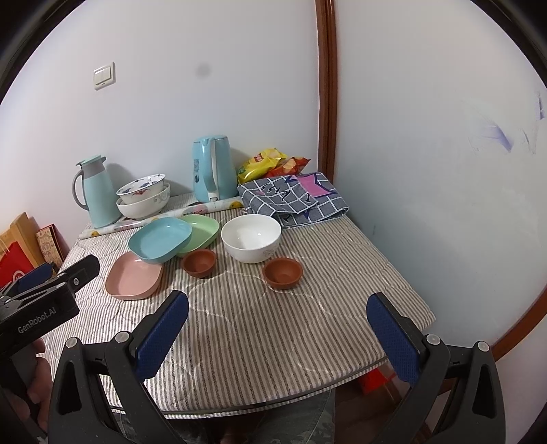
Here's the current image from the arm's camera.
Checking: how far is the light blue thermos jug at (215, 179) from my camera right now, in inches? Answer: 22.8 in
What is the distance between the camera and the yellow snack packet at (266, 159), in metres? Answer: 0.664 m
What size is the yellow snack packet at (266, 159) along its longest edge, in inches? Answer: 6.4 in
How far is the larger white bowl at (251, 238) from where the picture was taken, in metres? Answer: 0.464 m
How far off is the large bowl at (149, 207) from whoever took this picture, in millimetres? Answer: 531 mm
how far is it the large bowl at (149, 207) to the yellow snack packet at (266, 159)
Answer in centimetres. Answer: 40.2 cm
